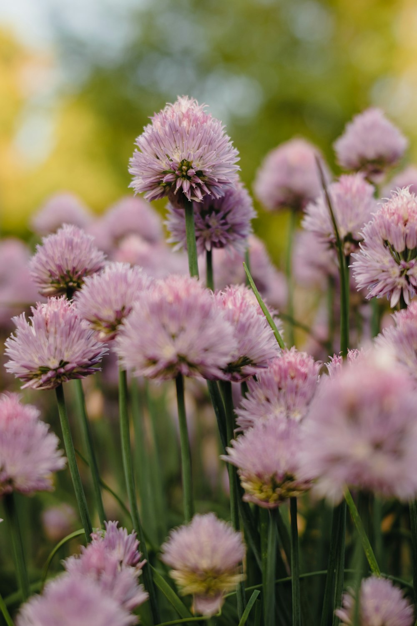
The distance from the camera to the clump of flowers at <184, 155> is 11.5 in.
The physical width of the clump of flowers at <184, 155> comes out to 1.4 in.
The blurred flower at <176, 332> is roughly 1.2 in across.
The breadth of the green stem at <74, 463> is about 0.1 in.
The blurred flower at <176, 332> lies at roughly 9.4 in from the camera.
